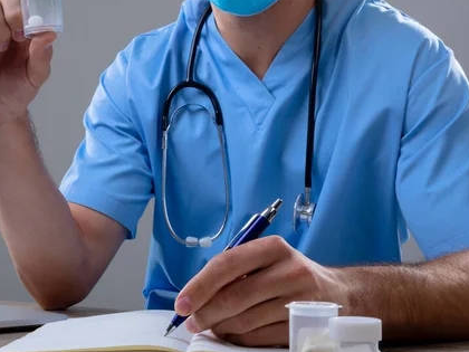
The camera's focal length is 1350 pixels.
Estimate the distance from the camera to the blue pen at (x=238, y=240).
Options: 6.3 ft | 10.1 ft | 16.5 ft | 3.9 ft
3.9 ft
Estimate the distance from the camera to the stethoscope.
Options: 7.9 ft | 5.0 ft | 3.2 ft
5.0 ft
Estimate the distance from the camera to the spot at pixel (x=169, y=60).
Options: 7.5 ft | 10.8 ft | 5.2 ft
5.2 ft
